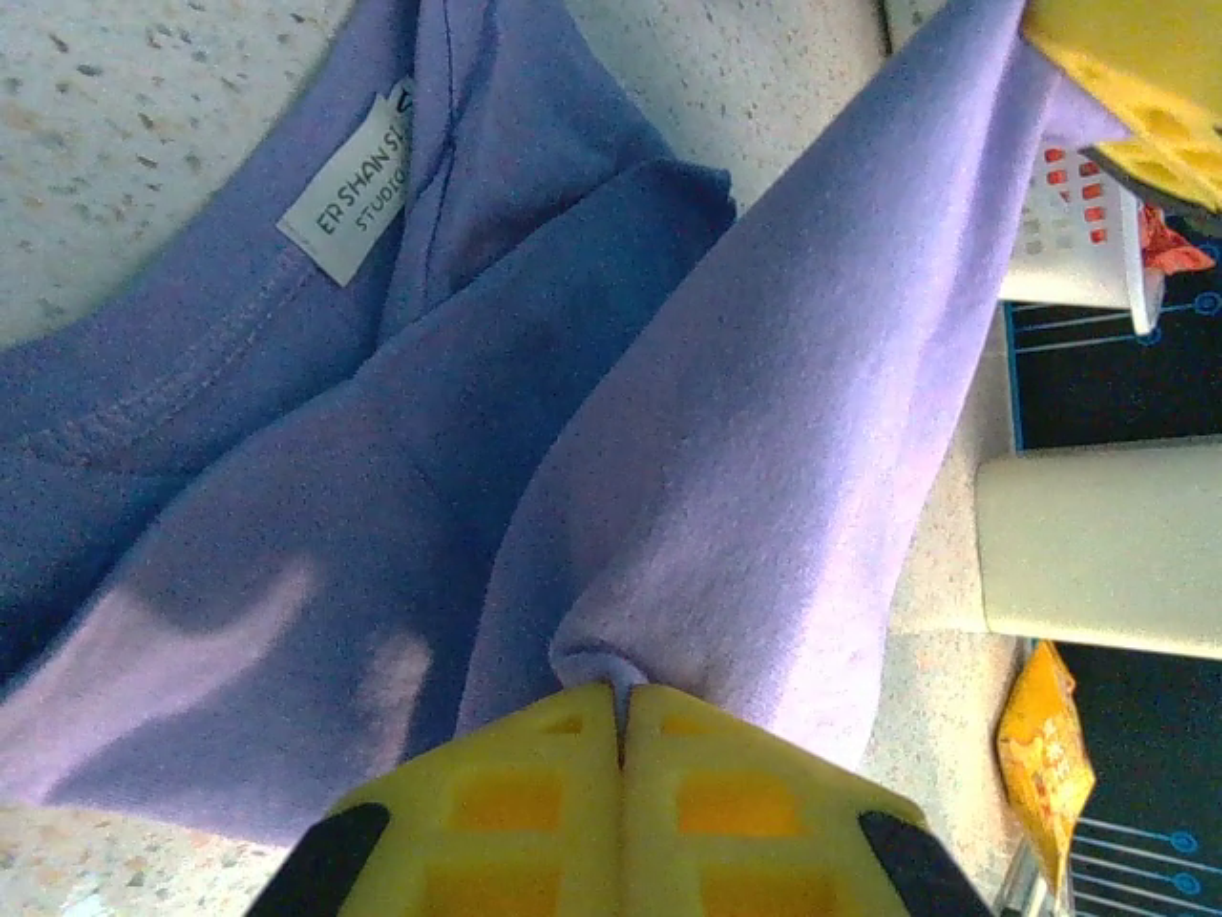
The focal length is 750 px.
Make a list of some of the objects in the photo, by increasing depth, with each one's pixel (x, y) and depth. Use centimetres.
1. white plastic basket: [1077, 243], 35.7 cm
2. white cylindrical container: [1121, 547], 44.1 cm
3. orange snack packet: [1049, 778], 51.0 cm

